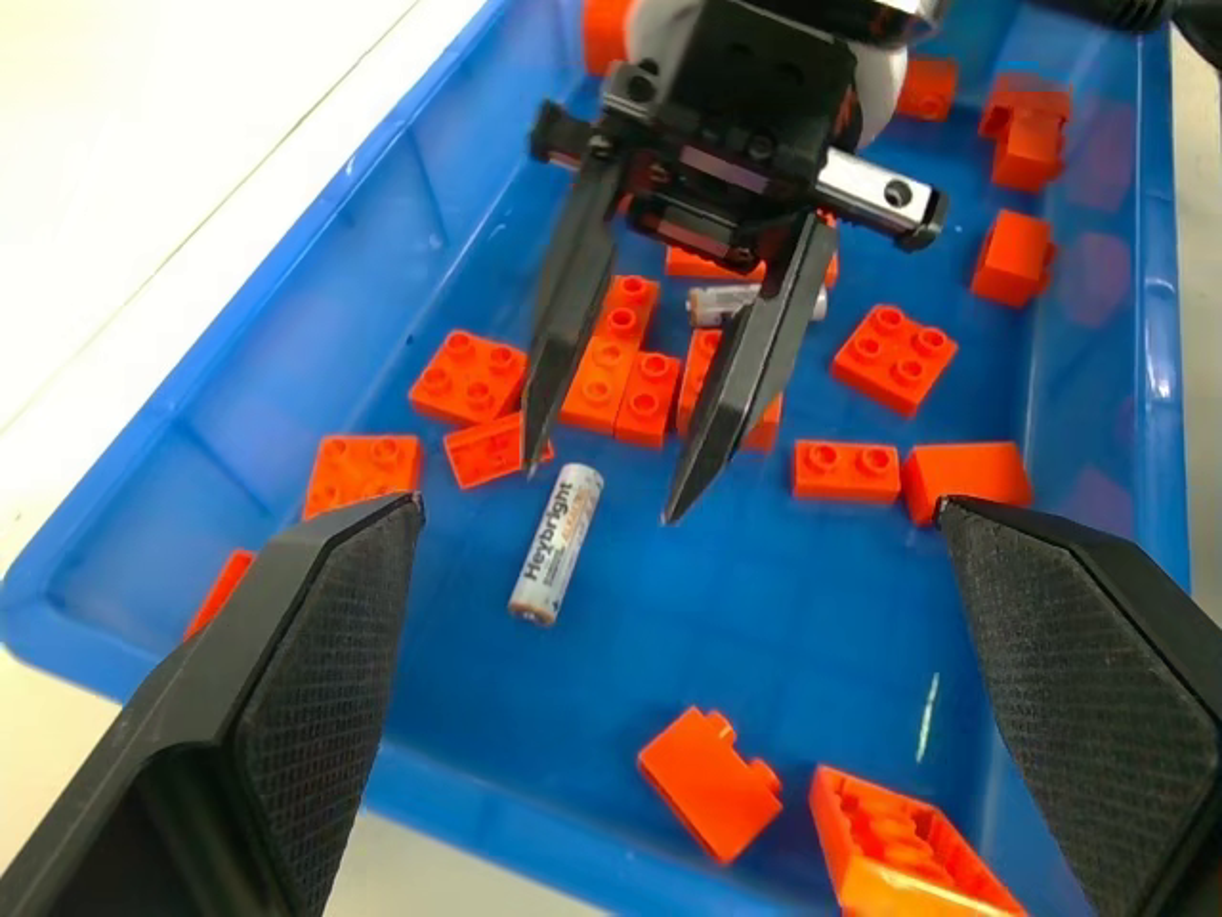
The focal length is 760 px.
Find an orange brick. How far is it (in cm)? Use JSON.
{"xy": [965, 469], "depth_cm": 21.0}
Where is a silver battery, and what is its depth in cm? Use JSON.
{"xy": [711, 304], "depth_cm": 24.5}
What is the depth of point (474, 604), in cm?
20.9
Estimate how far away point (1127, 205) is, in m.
0.213
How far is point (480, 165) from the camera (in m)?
0.274
